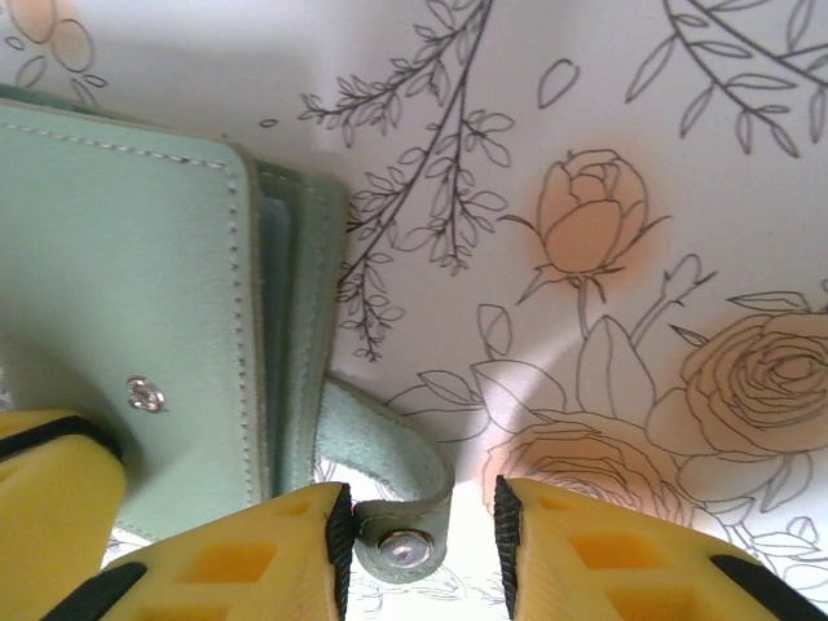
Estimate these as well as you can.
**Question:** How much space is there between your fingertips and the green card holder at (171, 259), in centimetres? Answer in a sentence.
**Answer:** The distance separating the green card holder at (171, 259) from the fingertips is 6.1 cm.

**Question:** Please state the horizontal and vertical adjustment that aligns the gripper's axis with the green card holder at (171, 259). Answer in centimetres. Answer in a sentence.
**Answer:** The gripper should go 4.1 cm to the left and 4.5 cm up.

